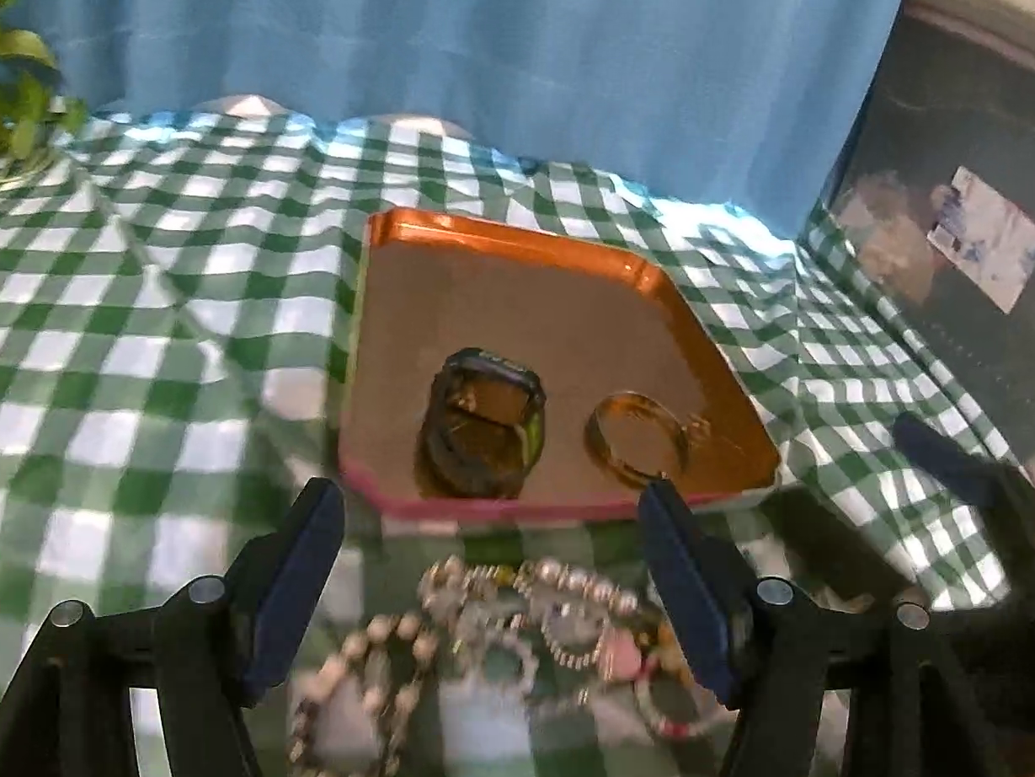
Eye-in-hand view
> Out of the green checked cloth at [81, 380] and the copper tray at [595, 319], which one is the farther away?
the copper tray
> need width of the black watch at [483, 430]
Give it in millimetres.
approx. 59 millimetres
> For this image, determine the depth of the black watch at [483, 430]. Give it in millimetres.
approx. 261 millimetres
